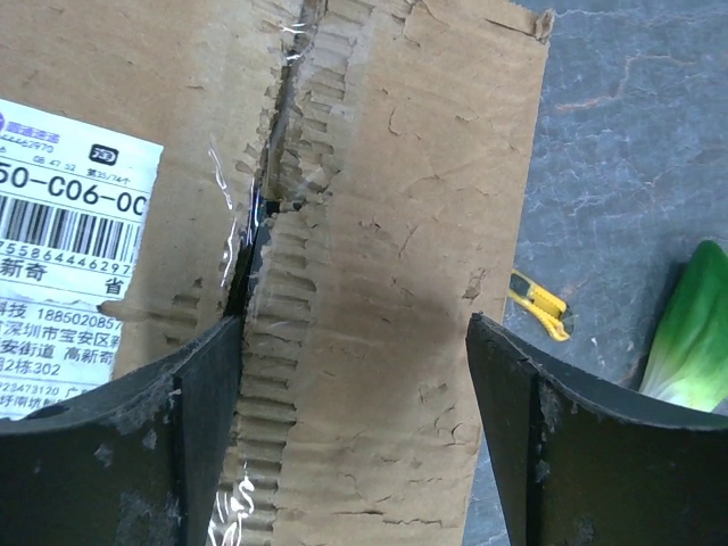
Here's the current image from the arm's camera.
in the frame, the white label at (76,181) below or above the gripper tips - Above.
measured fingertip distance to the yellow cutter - 30.2 cm.
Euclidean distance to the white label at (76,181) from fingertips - 9.1 cm.
